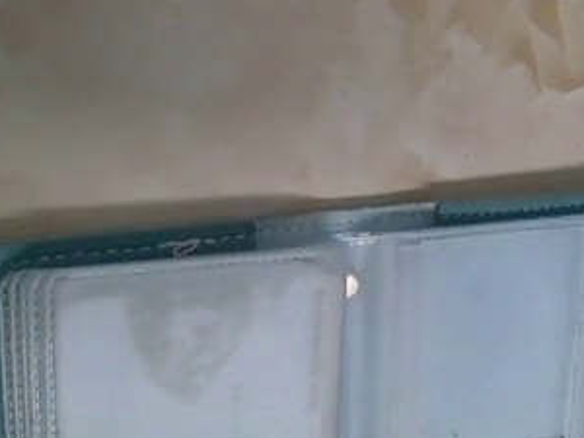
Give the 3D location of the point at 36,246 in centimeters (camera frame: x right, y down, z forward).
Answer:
(-4.4, 0.5, 13.0)

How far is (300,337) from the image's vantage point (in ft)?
0.490

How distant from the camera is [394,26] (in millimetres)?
156

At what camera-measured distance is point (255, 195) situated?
15.0cm

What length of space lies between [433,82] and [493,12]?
2.1 centimetres

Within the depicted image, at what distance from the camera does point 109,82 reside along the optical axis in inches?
5.24

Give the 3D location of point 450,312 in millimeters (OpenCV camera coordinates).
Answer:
(34, 20, 167)

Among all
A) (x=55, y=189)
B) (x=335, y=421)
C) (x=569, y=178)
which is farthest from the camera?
(x=569, y=178)

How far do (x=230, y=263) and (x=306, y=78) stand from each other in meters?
0.039

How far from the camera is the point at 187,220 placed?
14.5cm

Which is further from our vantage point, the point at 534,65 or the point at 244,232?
the point at 534,65

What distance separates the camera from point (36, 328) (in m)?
0.127

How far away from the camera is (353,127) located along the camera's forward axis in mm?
157

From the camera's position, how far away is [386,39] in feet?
0.512

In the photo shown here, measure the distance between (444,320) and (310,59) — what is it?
0.206 feet

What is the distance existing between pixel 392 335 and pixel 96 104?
7.6 centimetres

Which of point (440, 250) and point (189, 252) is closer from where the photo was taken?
point (189, 252)

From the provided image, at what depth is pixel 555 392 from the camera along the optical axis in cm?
18.5

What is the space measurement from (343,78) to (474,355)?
0.068 m

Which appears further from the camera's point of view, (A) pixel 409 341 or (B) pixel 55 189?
(A) pixel 409 341

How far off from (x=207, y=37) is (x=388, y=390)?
0.082m

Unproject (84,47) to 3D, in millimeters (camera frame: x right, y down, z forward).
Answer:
(-35, -29, 130)

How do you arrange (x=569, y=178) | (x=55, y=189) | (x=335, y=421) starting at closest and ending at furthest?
(x=55, y=189) → (x=335, y=421) → (x=569, y=178)
